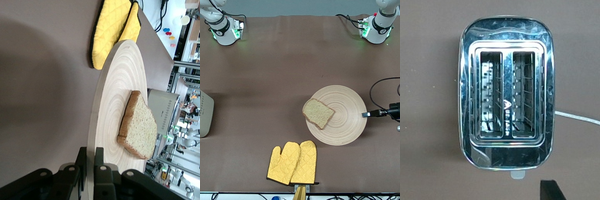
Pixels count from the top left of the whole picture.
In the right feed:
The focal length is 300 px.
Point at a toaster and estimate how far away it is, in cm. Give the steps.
Position in the image: (507, 92)
Endpoints: (507, 17), (507, 170)
Span in pixels = 170 - 17 = 153 px
True span ≈ 24.6 cm
Depth = focal length × true span / span in pixels = 300 × 24.6 / 153 = 48.2 cm
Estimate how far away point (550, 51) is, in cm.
48.0
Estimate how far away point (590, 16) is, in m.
0.66
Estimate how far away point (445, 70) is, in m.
0.66
